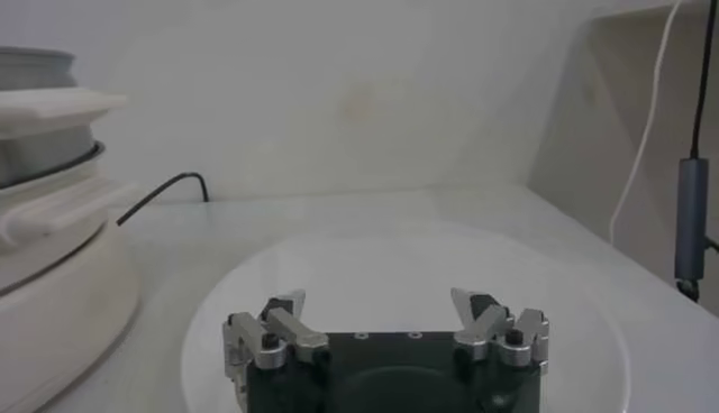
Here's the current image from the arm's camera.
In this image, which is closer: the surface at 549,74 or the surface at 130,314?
the surface at 130,314

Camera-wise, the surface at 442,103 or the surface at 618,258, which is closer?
the surface at 618,258

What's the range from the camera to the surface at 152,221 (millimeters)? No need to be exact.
542 mm

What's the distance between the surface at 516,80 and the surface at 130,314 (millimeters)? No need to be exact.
581 mm

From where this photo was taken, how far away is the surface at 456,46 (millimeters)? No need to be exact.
542 mm

